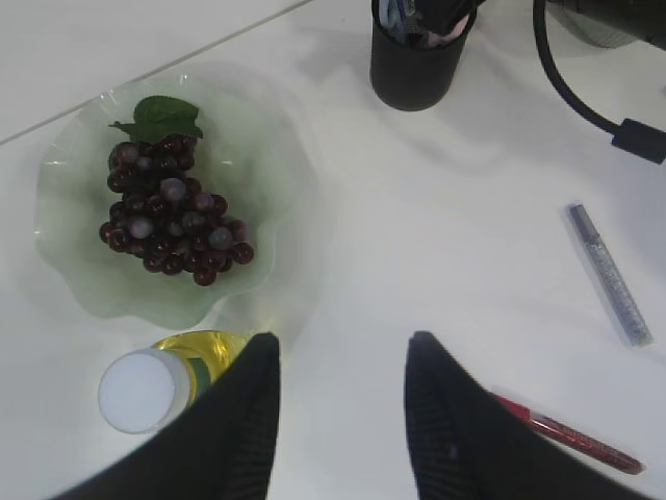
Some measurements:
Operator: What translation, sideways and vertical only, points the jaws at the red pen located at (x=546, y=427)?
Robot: The sideways and vertical offset from the gripper's axis to the red pen located at (x=546, y=427) is 17.0 centimeters to the right and 22.6 centimeters down.
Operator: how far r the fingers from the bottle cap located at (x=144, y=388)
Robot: The gap between the jaw tips and the bottle cap located at (x=144, y=388) is about 16.7 centimeters.
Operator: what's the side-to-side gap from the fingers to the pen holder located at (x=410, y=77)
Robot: The TCP must translate sideways to align with the pen holder located at (x=410, y=77), by 6.1 centimeters to the right.
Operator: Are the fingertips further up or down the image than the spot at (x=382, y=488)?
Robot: The fingertips are further up in the image.
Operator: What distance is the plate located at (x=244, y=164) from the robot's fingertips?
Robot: Right now, the plate located at (x=244, y=164) is 38.4 centimeters from the gripper tips.
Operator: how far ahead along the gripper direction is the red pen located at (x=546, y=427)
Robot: Depth-wise, along the approach, the red pen located at (x=546, y=427) lies in front of the fingers by 23.6 centimeters.
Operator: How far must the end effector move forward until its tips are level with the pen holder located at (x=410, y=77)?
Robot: The remaining forward travel before the fingers are even with the pen holder located at (x=410, y=77) is 35.8 centimeters.
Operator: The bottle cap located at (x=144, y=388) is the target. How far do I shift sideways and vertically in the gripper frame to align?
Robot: To center the bottle cap located at (x=144, y=388) on the tool axis, the gripper moves 9.5 centimeters to the left and 8.7 centimeters down.
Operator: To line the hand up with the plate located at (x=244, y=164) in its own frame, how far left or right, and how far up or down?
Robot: The alignment correction needed for the plate located at (x=244, y=164) in the gripper frame is 8.9 centimeters to the left and 4.0 centimeters down.
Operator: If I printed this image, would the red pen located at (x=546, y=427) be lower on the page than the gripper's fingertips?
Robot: Yes.
